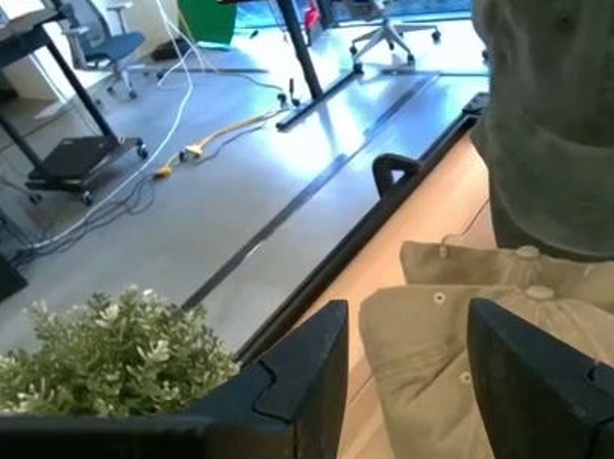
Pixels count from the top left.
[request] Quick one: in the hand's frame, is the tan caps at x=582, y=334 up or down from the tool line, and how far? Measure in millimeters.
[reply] Down: 90 millimeters.
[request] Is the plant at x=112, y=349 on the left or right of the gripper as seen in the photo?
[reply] Left.
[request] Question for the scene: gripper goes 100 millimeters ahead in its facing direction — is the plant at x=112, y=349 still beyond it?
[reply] Yes.
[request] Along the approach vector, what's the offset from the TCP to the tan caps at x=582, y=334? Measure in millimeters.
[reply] 149 millimeters.
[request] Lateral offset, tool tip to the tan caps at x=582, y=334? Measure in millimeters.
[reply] Right: 121 millimeters.
